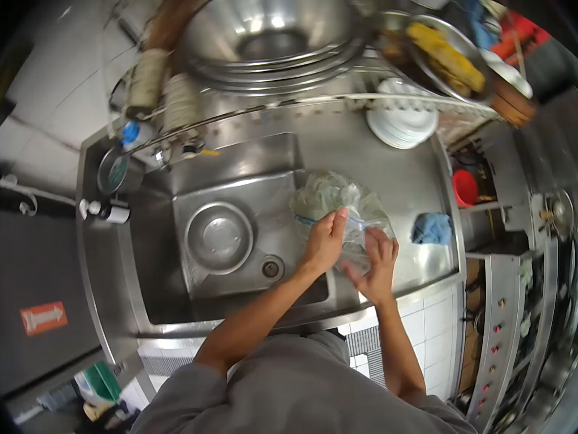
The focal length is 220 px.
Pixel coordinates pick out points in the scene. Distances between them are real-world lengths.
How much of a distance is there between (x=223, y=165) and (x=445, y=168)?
0.883 m

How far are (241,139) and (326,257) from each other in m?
0.474

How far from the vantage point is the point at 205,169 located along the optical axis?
94.3 cm

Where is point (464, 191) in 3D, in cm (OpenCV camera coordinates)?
(120.0, -20.0, 117.2)

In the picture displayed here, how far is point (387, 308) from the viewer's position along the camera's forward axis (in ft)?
1.332

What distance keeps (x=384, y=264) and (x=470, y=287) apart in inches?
55.52

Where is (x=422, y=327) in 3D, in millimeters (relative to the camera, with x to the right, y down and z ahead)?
(1036, 846, 1337)

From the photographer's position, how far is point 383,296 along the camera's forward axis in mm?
416

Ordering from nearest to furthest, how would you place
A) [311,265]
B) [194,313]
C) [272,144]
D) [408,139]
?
1. [311,265]
2. [408,139]
3. [272,144]
4. [194,313]

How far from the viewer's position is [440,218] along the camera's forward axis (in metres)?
0.583

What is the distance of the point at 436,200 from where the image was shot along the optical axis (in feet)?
2.037

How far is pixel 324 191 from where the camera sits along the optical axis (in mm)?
481

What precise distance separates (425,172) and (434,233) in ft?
0.658

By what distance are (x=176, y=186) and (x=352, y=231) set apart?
845 mm

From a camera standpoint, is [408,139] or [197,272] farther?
[197,272]

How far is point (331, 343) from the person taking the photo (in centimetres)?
52.4

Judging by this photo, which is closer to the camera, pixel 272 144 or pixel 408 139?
pixel 408 139

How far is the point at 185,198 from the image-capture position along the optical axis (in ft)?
3.057

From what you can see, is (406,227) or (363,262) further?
(406,227)

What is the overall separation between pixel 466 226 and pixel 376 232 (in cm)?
158.3

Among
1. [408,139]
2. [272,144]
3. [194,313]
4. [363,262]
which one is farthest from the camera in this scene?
[194,313]

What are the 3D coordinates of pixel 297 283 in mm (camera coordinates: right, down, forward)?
(14, 115, 372)

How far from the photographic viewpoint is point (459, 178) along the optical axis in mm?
1197
